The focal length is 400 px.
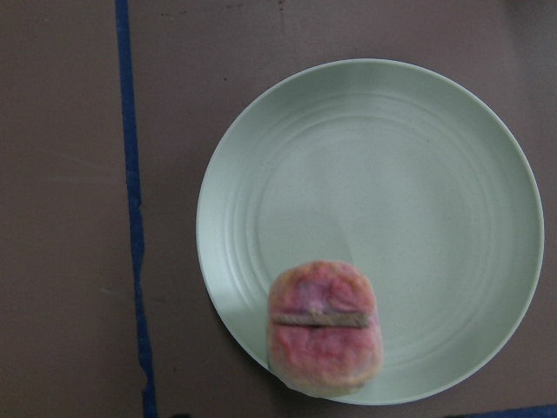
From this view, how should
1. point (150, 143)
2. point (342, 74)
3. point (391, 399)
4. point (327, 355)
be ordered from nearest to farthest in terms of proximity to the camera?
point (327, 355)
point (391, 399)
point (342, 74)
point (150, 143)

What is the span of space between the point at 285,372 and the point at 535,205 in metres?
0.195

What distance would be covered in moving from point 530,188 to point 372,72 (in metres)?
0.131

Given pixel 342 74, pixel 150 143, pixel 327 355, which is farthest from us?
pixel 150 143

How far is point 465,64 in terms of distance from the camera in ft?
0.997

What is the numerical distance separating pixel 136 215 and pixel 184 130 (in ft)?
0.243

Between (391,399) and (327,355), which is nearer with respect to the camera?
(327,355)

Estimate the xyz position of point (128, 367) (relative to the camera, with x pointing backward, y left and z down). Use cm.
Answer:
(-29.3, 11.0, 11.6)

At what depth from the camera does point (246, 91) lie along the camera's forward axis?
30.8 cm

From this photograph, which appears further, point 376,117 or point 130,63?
point 130,63

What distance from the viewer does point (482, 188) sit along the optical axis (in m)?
0.283

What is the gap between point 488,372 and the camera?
285mm

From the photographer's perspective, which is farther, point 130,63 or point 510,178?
point 130,63

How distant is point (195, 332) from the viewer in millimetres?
294

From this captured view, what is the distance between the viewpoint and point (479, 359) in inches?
10.12

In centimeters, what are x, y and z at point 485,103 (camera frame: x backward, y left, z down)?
(-30.1, -15.4, -7.8)

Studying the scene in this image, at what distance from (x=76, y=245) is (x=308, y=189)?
0.179 m

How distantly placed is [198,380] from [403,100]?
24.9cm

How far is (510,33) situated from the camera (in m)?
0.305

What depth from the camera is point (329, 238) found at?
0.953 feet

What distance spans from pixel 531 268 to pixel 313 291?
0.495 feet

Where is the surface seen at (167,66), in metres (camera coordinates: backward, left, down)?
(-0.312, 0.087, -0.109)

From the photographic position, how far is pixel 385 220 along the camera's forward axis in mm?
290
